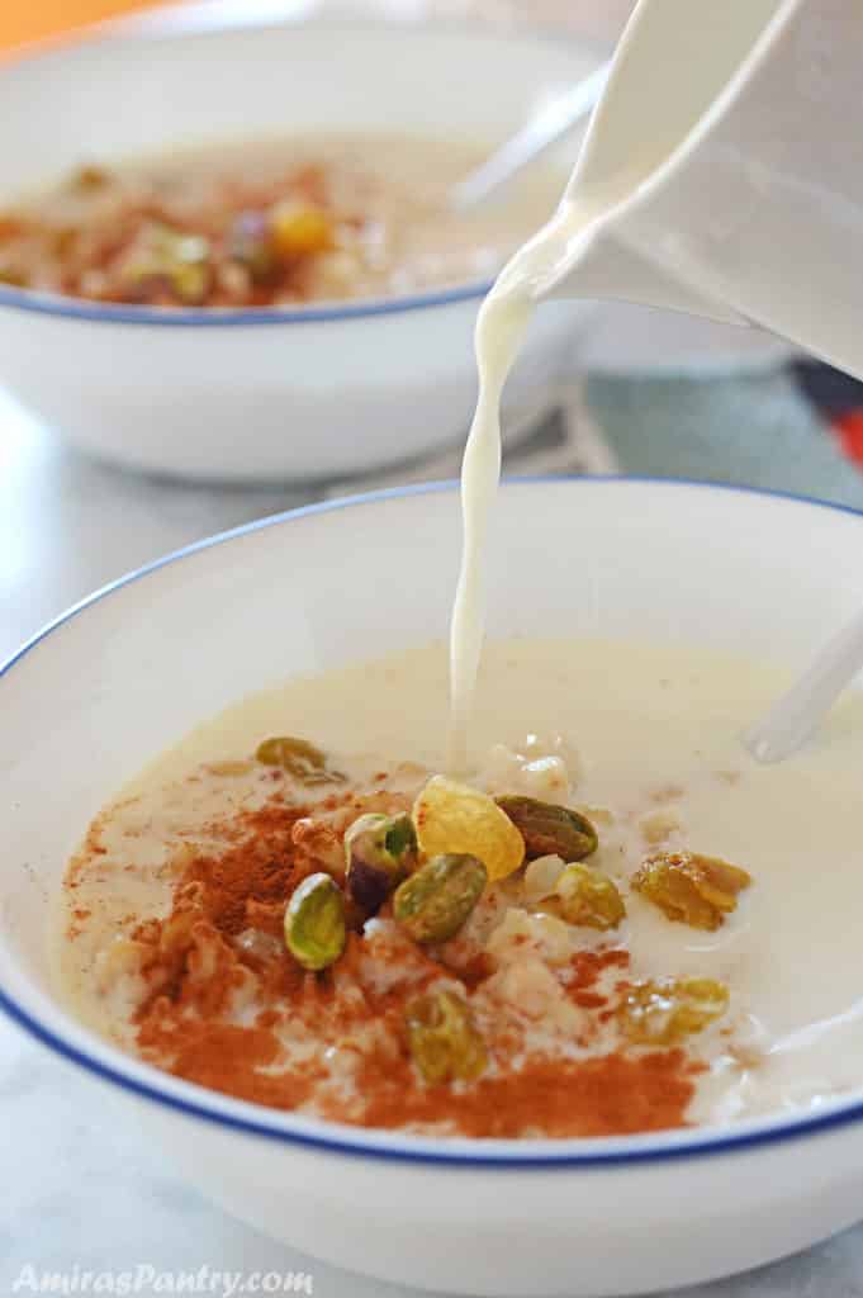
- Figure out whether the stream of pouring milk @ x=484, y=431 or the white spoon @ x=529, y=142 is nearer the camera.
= stream of pouring milk
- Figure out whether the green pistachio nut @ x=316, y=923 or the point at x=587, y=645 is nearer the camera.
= green pistachio nut @ x=316, y=923
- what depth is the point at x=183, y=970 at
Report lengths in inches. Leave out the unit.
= 17.9
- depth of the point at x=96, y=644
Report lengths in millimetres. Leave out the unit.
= 509
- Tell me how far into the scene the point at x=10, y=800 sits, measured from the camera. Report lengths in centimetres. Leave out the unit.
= 48.0
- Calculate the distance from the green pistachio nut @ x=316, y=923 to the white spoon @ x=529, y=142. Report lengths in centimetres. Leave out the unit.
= 38.3
